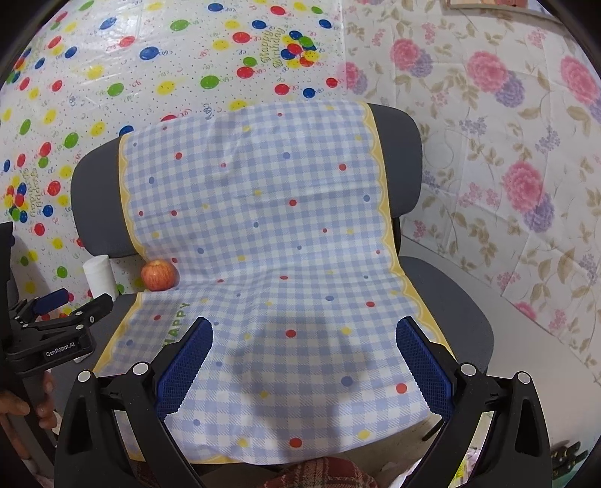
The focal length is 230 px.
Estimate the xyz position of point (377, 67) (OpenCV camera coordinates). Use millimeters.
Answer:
(232, -592, 516)

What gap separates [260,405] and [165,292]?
0.321 meters

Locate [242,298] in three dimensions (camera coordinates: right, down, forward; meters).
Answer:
(-0.110, 0.079, 0.409)

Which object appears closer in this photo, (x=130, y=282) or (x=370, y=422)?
(x=370, y=422)

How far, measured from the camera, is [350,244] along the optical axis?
1.621 ft

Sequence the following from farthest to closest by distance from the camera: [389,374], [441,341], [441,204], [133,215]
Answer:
[441,204]
[133,215]
[441,341]
[389,374]

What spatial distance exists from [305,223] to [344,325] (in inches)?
9.19

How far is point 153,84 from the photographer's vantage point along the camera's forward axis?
381mm

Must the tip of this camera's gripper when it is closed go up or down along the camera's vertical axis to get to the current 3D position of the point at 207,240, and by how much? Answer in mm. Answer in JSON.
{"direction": "up", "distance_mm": 69}

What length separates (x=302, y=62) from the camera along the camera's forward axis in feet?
1.788

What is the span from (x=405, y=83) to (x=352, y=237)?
482 mm

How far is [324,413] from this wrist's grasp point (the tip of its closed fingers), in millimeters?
179

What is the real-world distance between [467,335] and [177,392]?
39.2cm

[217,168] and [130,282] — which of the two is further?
[130,282]

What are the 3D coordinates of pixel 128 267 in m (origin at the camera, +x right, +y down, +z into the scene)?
(-0.548, 0.036, 0.574)

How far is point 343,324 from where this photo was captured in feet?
1.136

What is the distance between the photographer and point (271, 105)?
414mm

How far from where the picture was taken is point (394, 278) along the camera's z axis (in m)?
0.437

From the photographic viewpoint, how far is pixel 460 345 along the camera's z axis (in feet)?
0.910

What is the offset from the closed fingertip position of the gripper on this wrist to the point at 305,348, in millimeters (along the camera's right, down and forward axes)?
(3, 93, 176)

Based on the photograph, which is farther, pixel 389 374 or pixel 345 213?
pixel 345 213

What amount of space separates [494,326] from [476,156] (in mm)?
447

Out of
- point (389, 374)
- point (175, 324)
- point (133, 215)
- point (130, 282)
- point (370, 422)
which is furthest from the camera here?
point (130, 282)

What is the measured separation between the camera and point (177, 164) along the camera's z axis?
1.250ft

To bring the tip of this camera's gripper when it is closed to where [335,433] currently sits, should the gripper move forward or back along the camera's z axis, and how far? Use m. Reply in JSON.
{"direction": "forward", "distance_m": 0.086}

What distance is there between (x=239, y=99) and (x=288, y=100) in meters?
0.156

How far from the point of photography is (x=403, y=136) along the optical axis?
441 mm
